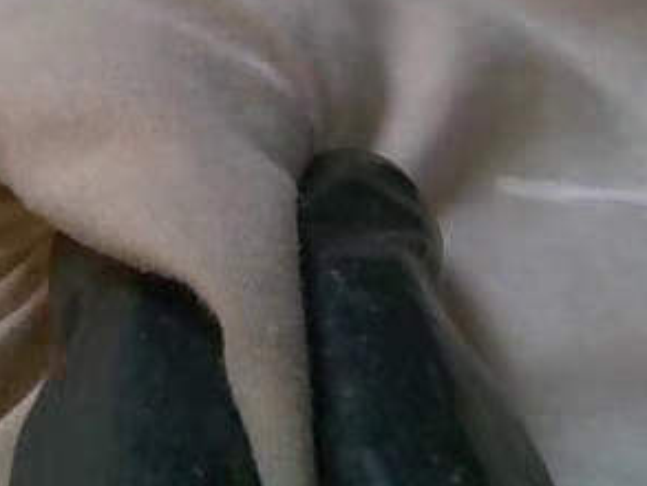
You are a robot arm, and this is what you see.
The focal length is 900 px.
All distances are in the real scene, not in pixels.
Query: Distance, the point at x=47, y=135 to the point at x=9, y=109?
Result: 0.7 cm
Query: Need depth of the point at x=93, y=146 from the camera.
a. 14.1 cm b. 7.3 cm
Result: b.
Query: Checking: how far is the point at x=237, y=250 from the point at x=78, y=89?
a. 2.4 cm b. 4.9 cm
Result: a.
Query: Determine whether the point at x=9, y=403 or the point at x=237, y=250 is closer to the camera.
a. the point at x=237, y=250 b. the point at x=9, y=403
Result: a.
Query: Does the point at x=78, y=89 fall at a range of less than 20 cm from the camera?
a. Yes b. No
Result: a.
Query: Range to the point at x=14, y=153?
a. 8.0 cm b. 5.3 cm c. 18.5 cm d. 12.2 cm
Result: a.
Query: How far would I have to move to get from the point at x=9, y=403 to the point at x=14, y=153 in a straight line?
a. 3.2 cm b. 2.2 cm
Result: a.
